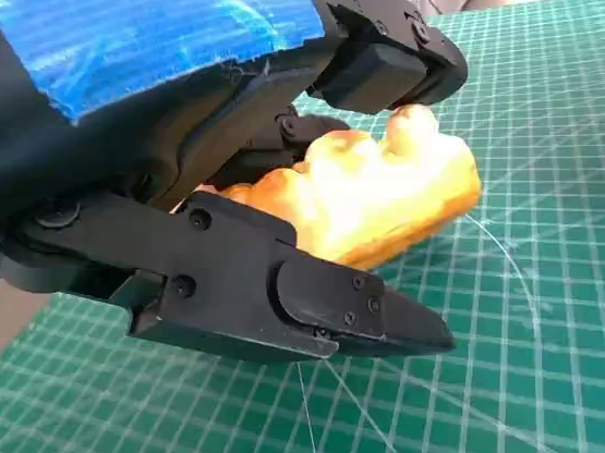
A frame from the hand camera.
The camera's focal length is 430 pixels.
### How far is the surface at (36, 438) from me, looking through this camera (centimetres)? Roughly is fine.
Approx. 15 centimetres.

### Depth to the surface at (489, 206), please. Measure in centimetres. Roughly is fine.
Approx. 18 centimetres.

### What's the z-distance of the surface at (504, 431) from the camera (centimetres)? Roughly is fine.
Approx. 11 centimetres.

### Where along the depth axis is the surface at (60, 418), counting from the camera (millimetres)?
Approx. 157 millimetres.

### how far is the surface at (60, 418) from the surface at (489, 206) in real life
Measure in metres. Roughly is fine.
Approx. 0.19 metres.

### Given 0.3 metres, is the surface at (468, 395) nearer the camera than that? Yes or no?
Yes.

